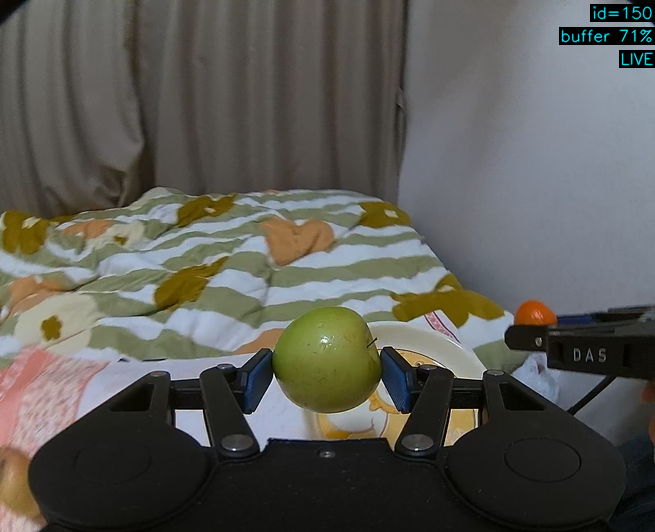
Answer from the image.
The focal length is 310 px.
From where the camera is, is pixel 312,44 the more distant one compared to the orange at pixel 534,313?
Yes
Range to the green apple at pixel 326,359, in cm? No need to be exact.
13 cm or so.
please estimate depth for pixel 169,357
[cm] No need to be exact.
Looks like 49 cm.
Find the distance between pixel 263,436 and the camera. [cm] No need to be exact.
26 cm, roughly.
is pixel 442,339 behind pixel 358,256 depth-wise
No
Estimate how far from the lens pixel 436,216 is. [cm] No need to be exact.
Close to 108 cm.
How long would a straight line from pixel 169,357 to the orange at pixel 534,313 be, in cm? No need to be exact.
About 54 cm apart.
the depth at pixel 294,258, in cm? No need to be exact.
Its depth is about 83 cm.
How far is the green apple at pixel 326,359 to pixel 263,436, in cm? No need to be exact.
Close to 18 cm.
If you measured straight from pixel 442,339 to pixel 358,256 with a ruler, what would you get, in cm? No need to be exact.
approx 54 cm
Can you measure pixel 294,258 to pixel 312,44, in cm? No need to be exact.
It's about 91 cm.
